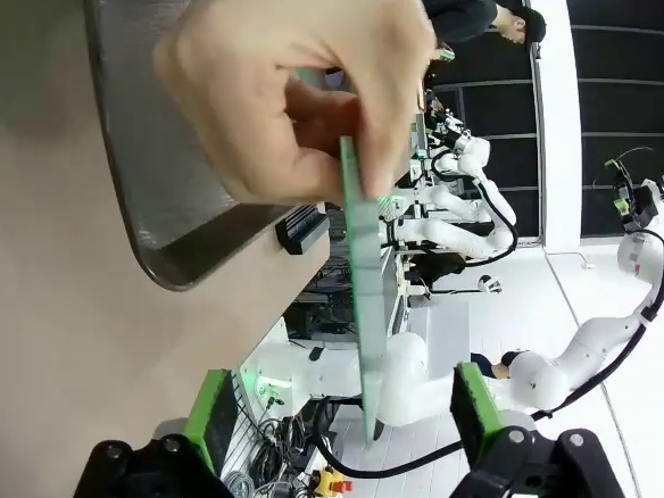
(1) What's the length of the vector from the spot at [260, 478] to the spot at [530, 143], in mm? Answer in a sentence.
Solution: Going straight from the spot at [260, 478] to the spot at [530, 143] covers 5751 mm.
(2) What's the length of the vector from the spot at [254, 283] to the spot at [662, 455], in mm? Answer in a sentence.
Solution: Going straight from the spot at [254, 283] to the spot at [662, 455] covers 3349 mm.
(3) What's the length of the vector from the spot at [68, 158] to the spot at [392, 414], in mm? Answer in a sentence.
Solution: Going straight from the spot at [68, 158] to the spot at [392, 414] covers 741 mm.
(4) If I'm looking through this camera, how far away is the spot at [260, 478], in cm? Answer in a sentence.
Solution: In this image, the depth of the spot at [260, 478] is roughly 89.9 cm.
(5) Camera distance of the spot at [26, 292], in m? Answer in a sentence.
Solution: Seen from the camera, the spot at [26, 292] lies at a depth of 0.292 m.
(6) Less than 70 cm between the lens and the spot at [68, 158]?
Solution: Yes.
